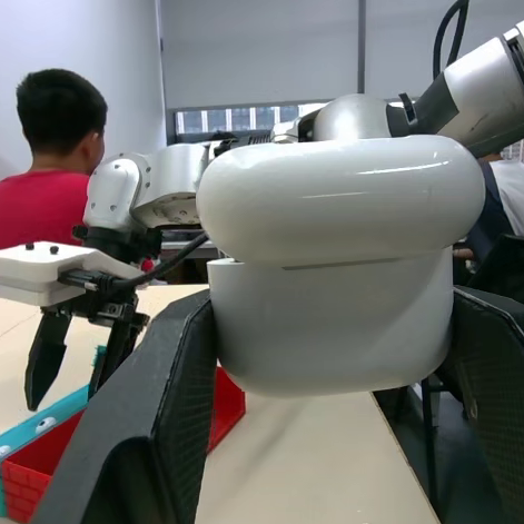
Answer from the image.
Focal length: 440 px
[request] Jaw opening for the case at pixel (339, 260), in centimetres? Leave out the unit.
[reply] 4.9
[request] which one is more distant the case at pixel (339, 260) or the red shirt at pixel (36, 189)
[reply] red shirt
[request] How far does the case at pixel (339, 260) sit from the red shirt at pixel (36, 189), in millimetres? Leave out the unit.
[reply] 992
